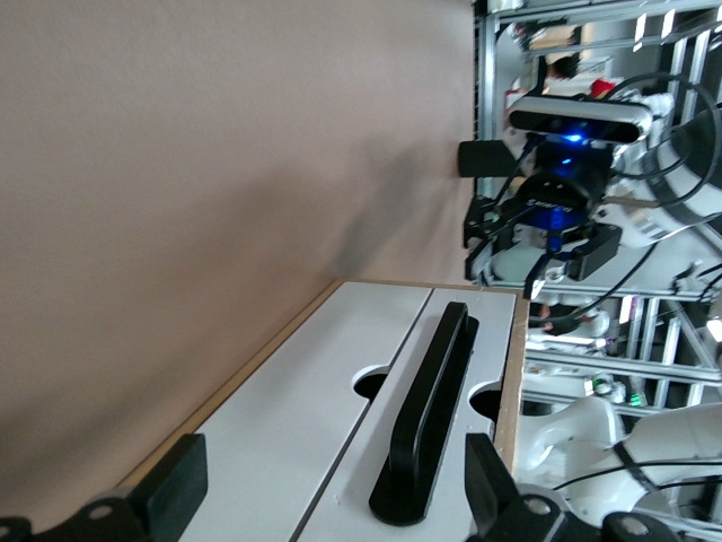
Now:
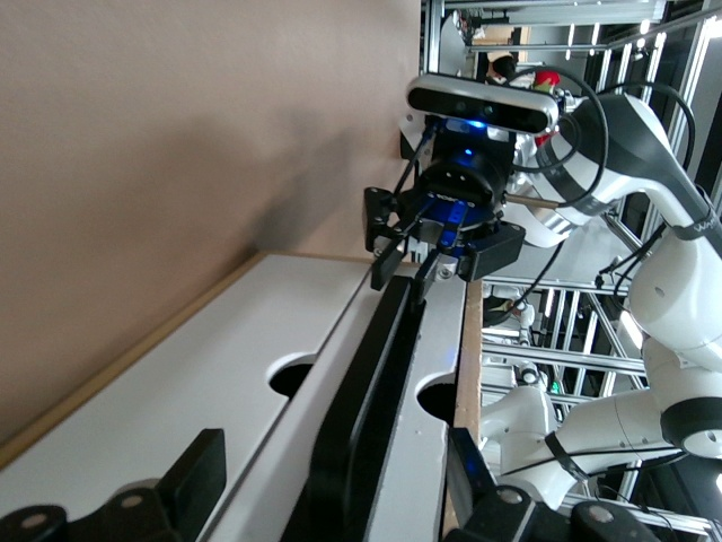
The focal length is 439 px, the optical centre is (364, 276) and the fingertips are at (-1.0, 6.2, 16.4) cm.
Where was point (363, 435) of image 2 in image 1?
[428, 426]
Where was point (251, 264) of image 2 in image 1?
[331, 291]
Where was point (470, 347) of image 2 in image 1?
[515, 360]
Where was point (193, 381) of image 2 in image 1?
[295, 387]
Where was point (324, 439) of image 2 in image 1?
[400, 426]
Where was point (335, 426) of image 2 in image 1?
[407, 417]
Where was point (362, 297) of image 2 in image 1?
[425, 318]
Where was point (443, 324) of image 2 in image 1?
[493, 341]
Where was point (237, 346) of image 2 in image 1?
[326, 359]
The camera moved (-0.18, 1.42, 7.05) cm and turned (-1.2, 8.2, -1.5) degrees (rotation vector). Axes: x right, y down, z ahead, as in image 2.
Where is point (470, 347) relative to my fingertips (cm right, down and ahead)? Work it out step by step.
Same point in image 1: (515, 360)
Lens distortion: small
Corrected for the turn = (515, 360) rotated by (1.2, -8.2, 1.5) degrees = (445, 351)
Parallax in x = 445 - 470 = -25 px
Pixels from centre = 445 - 364 = 81 px
Depth = (focal length * move right - pixels from centre * move ahead) / parallax = (439 * (-0.18) - 81 * 7.05) / (-25) = (-79.02 - 571.05) / (-25) = -650.07 / (-25) = 26.0 cm
Right of the camera = (x - centre x) * depth / focal length = (470 - 364) * 26.0 / 439 = 6.3 cm
Down from the camera = (y - centre y) * depth / focal length = (347 - 276) * 26.0 / 439 = 4.2 cm
From the fingertips = (right, down, depth) - fingertips = (6.3, 4.2, 26.0) - (-1.0, 6.2, 16.4) = (7.3, -2.0, 9.6) cm
Between the fingers? no
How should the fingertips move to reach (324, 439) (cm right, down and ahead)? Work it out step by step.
Same point in image 1: (400, 426)
Lens distortion: small
Corrected for the turn = (400, 426) rotated by (1.2, -8.2, 1.5) degrees = (333, 416)
Parallax in y = 416 - 439 = -23 px
Pixels from centre = 416 - 276 = 140 px
Depth = (focal length * move down - pixels from centre * move ahead) / parallax = (439 * 1.42 - 140 * 7.05) / (-23) = (623.38 - 987) / (-23) = -363.62 / (-23) = 15.8 cm
Right of the camera = (x - centre x) * depth / focal length = (324 - 364) * 15.8 / 439 = -1.4 cm
Down from the camera = (y - centre y) * depth / focal length = (439 - 276) * 15.8 / 439 = 5.9 cm
From the fingertips = (right, down, depth) - fingertips = (-1.4, 5.9, 15.8) - (-1.0, 6.2, 16.4) = (-0.4, -0.3, -0.6) cm
Between the fingers? yes
